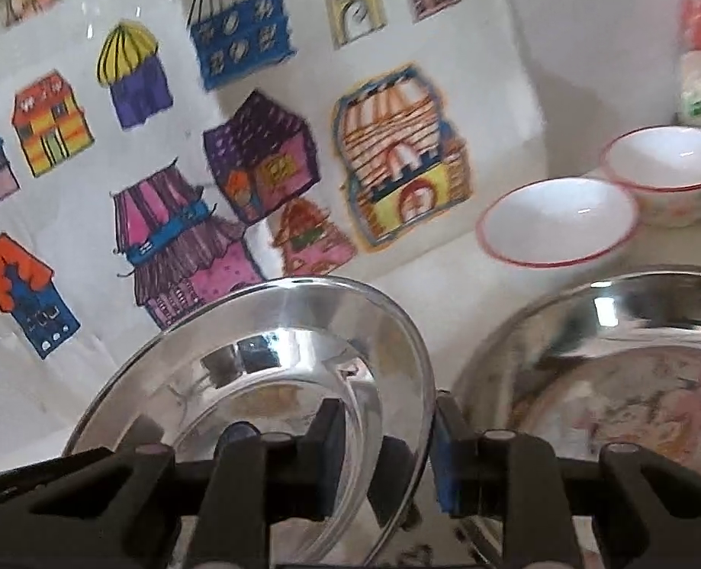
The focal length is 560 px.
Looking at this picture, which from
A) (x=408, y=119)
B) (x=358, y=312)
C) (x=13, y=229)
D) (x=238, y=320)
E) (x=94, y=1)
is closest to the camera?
(x=358, y=312)

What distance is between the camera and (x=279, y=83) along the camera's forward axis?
302 millimetres

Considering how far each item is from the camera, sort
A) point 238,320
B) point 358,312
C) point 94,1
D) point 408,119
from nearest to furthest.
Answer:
point 358,312 < point 238,320 < point 94,1 < point 408,119

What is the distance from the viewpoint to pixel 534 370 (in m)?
0.227

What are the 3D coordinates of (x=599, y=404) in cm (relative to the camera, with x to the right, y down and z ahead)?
(10.2, 5.0, 21.3)

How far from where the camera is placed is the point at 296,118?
0.314 metres

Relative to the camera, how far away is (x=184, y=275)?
331 mm

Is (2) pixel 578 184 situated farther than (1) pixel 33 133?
Yes

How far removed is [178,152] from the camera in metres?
0.297

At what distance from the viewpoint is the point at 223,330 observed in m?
0.210

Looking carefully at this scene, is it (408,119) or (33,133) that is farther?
(408,119)

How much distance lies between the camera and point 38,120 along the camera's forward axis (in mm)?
265

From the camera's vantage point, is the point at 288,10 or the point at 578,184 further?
the point at 578,184

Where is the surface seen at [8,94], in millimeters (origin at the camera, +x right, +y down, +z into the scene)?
(-186, -101, 253)

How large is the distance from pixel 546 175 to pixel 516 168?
0.097ft

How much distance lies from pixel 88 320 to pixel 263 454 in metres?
0.276

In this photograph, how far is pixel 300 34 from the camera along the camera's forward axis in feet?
0.963

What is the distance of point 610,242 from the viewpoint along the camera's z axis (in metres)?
0.267

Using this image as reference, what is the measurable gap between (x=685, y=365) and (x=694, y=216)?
12.3cm

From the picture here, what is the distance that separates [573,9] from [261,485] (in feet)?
1.235

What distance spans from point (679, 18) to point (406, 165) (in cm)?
26.7

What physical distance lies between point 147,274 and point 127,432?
0.149 m

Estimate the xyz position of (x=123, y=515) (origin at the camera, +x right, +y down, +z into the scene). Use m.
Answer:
(-0.031, 0.032, 0.069)
